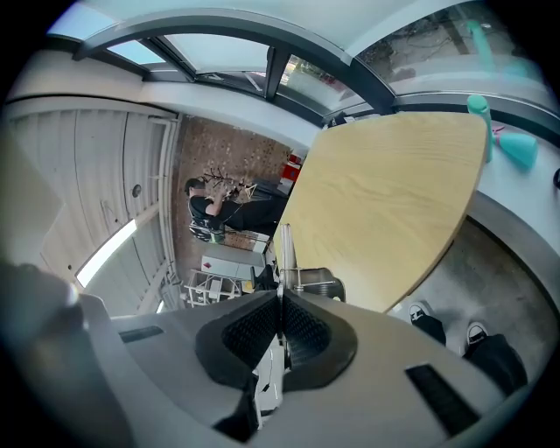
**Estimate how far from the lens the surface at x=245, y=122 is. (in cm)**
about 142.8 centimeters

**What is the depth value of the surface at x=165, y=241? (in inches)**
about 103.0 inches

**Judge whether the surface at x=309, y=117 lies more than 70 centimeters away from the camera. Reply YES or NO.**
YES

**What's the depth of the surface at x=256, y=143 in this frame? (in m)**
about 2.332 meters

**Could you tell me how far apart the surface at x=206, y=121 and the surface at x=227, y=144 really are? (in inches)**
about 25.1 inches

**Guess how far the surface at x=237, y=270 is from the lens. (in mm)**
about 3067 millimeters

